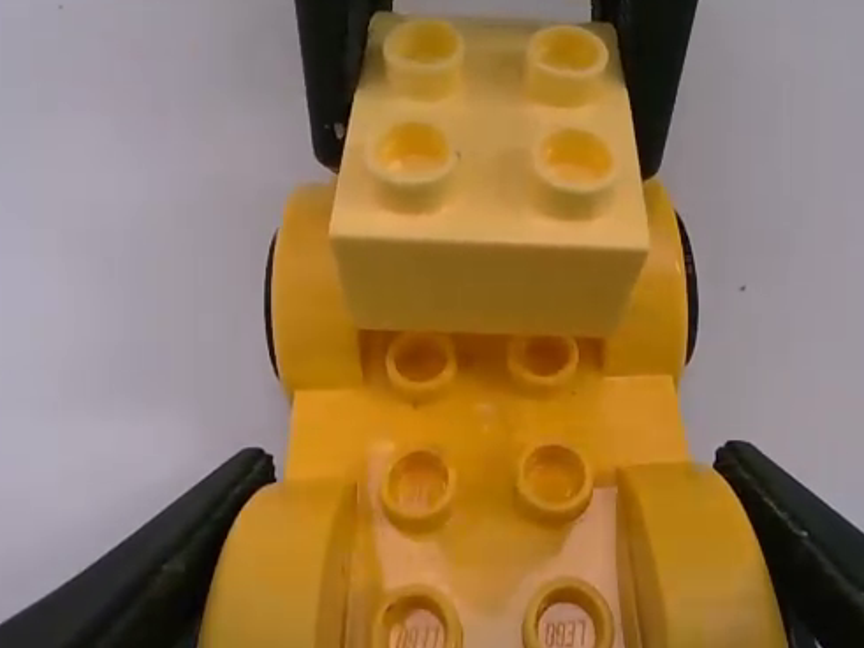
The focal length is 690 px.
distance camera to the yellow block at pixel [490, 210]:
0.071 m
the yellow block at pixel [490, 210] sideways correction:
0.001 m to the left
